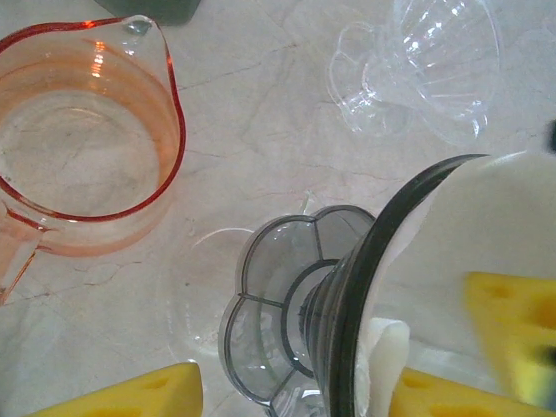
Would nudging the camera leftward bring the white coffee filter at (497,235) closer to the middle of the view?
no
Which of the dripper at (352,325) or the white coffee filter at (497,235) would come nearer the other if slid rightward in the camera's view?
the dripper
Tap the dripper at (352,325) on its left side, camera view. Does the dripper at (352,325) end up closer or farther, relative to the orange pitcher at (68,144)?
farther
